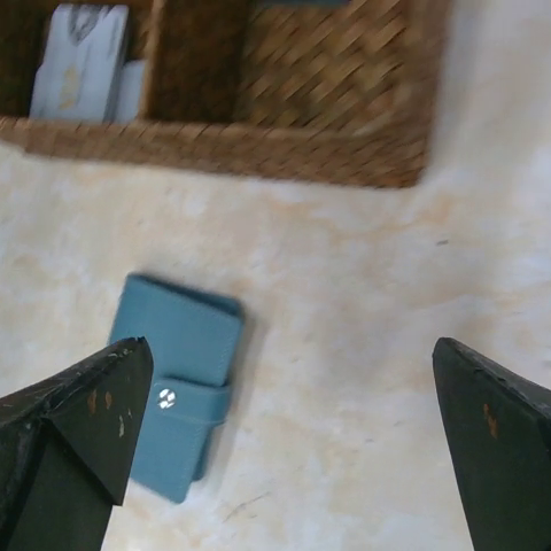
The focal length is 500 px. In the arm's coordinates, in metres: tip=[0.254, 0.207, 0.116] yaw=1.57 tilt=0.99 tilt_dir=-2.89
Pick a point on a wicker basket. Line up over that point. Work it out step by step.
Wicker basket: pixel (288, 94)
Spot straight below the gripper: (365, 334)
Gap right in the picture: about -0.040 m
Gap up in the picture: about 0.128 m
Picture right, in the arm's axes = (cos(yaw), sin(yaw)) = (cos(1.57), sin(1.57)) = (0.001, 1.000)
Picture up, in the arm's axes = (-sin(yaw), cos(yaw)) = (-1.000, 0.001)
Move = gap right * picture right + gap up * picture up = -0.040 * (0.001, 1.000) + 0.128 * (-1.000, 0.001) = (-0.128, -0.040) m
New position = tip + move = (0.254, 0.207) + (-0.128, -0.040) = (0.126, 0.167) m
Distance to move = sqrt((-0.128)^2 + (-0.040)^2) = 0.134 m
Lined up already (within 0.02 m)? 0.134 >= 0.02, so no
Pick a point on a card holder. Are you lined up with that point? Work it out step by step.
Card holder: pixel (187, 320)
Spot straight below the gripper: (365, 334)
Gap right in the picture: about -0.093 m
Gap up in the picture: about 0.006 m
Picture right, in the arm's axes = (cos(yaw), sin(yaw)) = (cos(1.57), sin(1.57)) = (0.001, 1.000)
Picture up, in the arm's axes = (-sin(yaw), cos(yaw)) = (-1.000, 0.001)
Move = gap right * picture right + gap up * picture up = -0.093 * (0.001, 1.000) + 0.006 * (-1.000, 0.001) = (-0.006, -0.093) m
New position = tip + move = (0.254, 0.207) + (-0.006, -0.093) = (0.248, 0.114) m
Distance to move = sqrt((-0.006)^2 + (-0.093)^2) = 0.093 m
Lined up (within 0.02 m)? 0.093 >= 0.02, so no
